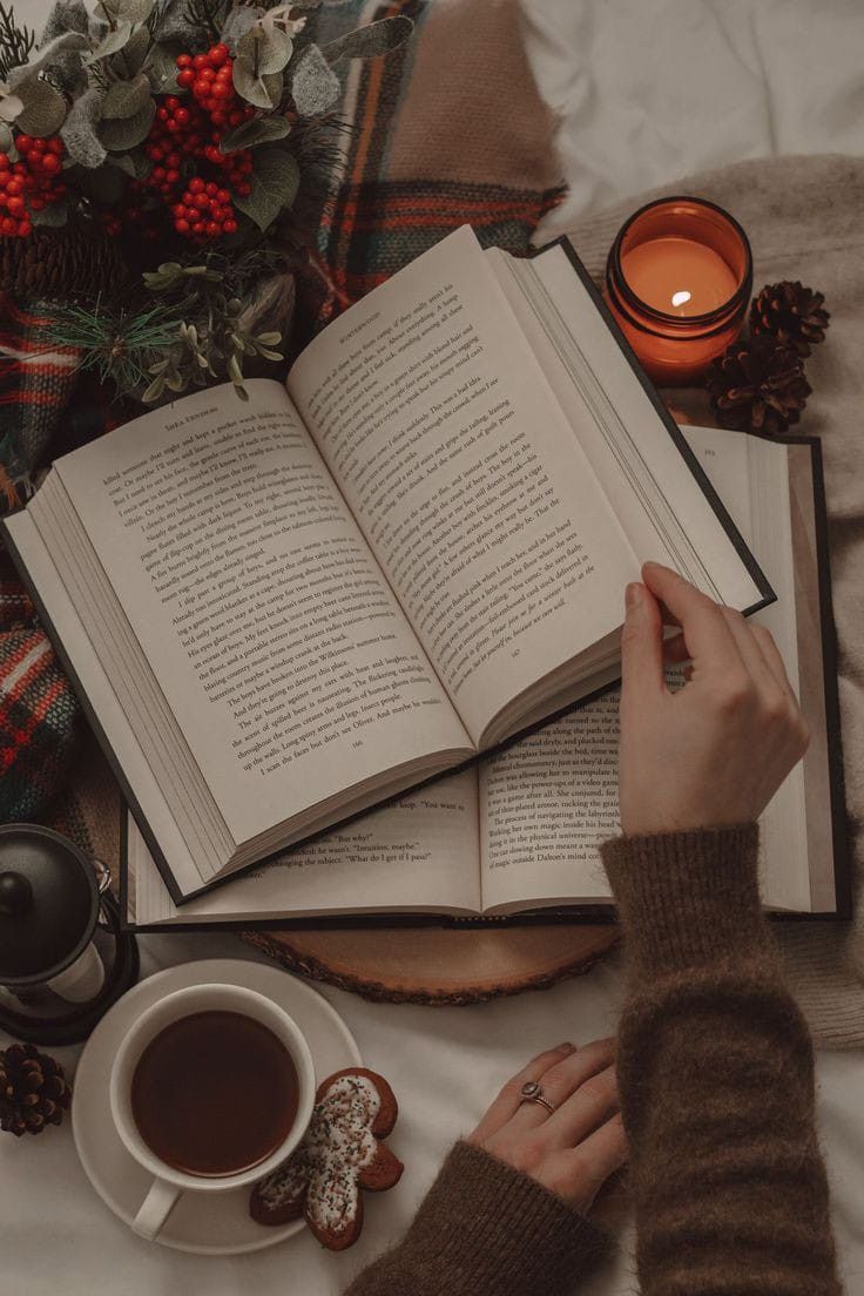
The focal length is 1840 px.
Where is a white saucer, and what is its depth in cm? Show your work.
Location: (112, 1154)
Edges: (129, 1223), (264, 964)
Span in pixels = √((264 - 129)² + (1223 - 964)²) = 292 px
Physical span ≈ 14.5 cm
Depth = focal length · physical span / span in pixels = 1840 · 14.5 / 292 = 91.4 cm
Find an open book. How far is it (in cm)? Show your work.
Location: (573, 770)
Edges: (137, 925), (831, 625)
Span in pixels = √((831 - 137)² + (925 - 625)²) = 756 px
Physical span ≈ 37.8 cm
Depth = focal length · physical span / span in pixels = 1840 · 37.8 / 756 = 92.0 cm
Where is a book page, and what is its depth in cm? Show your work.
Location: (466, 476)
Edges: (389, 282), (540, 677)
Span in pixels = √((540 - 389)² + (677 - 282)²) = 423 px
Physical span ≈ 21.1 cm
Depth = focal length · physical span / span in pixels = 1840 · 21.1 / 423 = 91.8 cm
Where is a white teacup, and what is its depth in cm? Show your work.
Location: (129, 1060)
Edges: (140, 1234), (249, 991)
Span in pixels = √((249 - 140)² + (1234 - 991)²) = 266 px
Physical span ≈ 12.6 cm
Depth = focal length · physical span / span in pixels = 1840 · 12.6 / 266 = 87.2 cm
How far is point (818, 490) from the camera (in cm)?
98.1
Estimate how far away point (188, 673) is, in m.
0.895
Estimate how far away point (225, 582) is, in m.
0.903
